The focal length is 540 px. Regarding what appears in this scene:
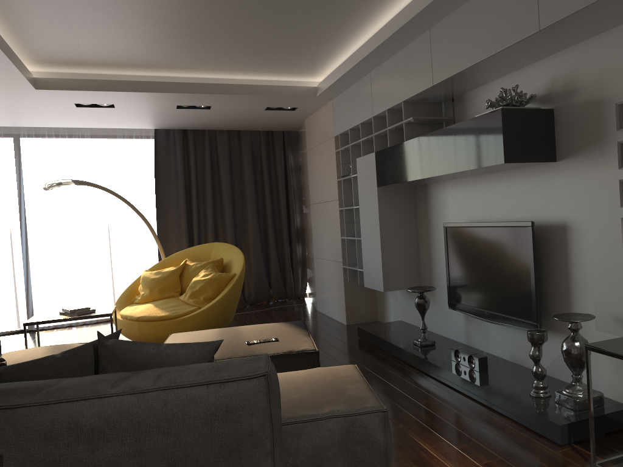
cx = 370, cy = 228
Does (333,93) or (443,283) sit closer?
(443,283)

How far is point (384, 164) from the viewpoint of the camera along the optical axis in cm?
468

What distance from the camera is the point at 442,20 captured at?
3617mm

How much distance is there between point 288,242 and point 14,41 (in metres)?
4.41

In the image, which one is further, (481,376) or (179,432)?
(481,376)

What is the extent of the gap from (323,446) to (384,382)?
1.67 meters

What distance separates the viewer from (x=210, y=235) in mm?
7409

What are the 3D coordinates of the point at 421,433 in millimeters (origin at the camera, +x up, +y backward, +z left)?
(-1121, -2923, -277)

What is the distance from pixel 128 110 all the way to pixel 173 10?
251 centimetres

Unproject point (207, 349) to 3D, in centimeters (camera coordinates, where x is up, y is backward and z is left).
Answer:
(-49, -217, 66)

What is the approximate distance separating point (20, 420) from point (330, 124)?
15.4ft

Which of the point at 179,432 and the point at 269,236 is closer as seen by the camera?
the point at 179,432

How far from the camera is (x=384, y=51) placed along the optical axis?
4.27 meters

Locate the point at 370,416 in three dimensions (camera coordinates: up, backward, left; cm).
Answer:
(-80, -226, 0)

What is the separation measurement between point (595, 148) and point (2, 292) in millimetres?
6954

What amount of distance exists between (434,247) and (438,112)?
1.18m

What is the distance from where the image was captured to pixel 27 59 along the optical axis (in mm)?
4501

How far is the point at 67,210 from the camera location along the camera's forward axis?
22.7ft

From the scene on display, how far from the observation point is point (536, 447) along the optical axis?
8.75 ft

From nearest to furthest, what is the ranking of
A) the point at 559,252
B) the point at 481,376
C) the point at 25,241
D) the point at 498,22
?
1. the point at 498,22
2. the point at 559,252
3. the point at 481,376
4. the point at 25,241

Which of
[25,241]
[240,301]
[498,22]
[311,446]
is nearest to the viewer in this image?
[311,446]

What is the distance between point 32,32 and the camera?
12.8 ft

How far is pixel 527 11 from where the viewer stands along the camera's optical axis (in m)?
2.82
